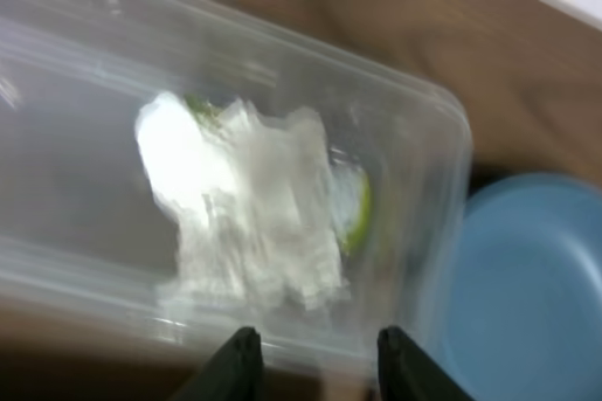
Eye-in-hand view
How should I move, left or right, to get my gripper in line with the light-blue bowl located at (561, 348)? right
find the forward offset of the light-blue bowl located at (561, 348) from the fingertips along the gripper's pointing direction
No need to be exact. about 14 centimetres
